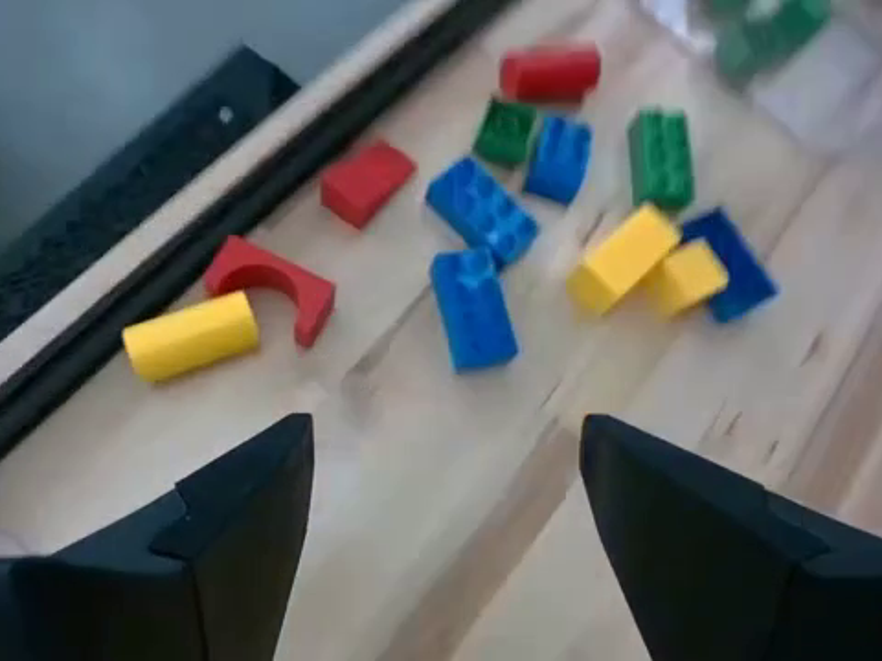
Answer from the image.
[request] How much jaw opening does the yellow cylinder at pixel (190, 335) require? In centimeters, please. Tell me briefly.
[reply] The yellow cylinder at pixel (190, 335) measures 3.0 centimeters across.
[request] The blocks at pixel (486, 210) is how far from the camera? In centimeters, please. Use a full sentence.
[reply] Looking through the camera, the blocks at pixel (486, 210) is about 34.1 centimeters away.
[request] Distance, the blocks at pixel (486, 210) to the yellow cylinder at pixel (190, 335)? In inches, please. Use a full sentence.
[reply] The vector from the blocks at pixel (486, 210) to the yellow cylinder at pixel (190, 335) has a length of 6.9 inches.
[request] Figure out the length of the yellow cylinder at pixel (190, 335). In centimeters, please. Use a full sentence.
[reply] The estimate for the length of the yellow cylinder at pixel (190, 335) is 6.2 centimeters.
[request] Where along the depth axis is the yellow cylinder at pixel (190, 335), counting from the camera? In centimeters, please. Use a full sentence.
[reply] The camera sees the yellow cylinder at pixel (190, 335) at a depth of 28.7 centimeters.
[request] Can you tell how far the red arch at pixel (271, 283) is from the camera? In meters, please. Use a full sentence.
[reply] From where the picture was taken, the red arch at pixel (271, 283) is about 0.319 meters away.
